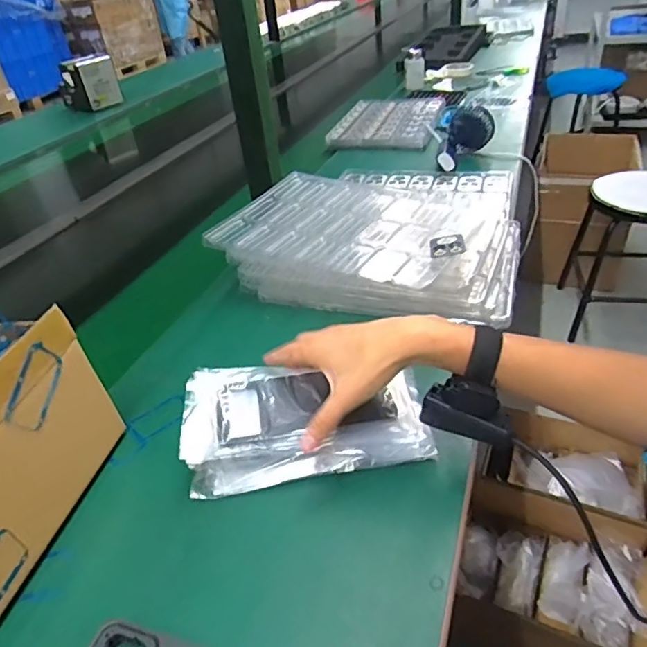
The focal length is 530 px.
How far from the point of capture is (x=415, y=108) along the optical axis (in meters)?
1.29

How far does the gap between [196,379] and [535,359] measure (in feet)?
1.00

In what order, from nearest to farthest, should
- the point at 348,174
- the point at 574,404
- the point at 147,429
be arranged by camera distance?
1. the point at 574,404
2. the point at 147,429
3. the point at 348,174

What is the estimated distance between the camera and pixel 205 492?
44.5 cm

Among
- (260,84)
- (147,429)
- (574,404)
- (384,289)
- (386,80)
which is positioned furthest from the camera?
(386,80)

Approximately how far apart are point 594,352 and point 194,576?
0.34 metres

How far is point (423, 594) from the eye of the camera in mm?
368

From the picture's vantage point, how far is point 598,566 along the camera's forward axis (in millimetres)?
926

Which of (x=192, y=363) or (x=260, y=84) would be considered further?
(x=260, y=84)

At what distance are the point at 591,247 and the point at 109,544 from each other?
1.85 meters

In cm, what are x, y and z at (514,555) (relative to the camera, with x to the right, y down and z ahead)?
(36.4, 44.3, 100.3)

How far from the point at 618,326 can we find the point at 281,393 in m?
1.70

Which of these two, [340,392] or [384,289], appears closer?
[340,392]

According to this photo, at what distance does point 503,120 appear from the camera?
1145mm

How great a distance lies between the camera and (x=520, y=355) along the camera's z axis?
0.40 m

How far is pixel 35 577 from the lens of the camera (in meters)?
0.40

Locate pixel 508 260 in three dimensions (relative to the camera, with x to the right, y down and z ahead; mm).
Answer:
(238, -81, 678)

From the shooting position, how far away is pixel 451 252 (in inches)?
22.89

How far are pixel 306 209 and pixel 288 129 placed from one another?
7.072 ft

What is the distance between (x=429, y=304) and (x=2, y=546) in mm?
457

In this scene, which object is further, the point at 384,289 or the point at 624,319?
the point at 624,319

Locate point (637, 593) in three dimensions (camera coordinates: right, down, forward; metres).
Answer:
(0.560, 0.481, 0.938)

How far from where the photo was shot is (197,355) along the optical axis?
63.9 centimetres
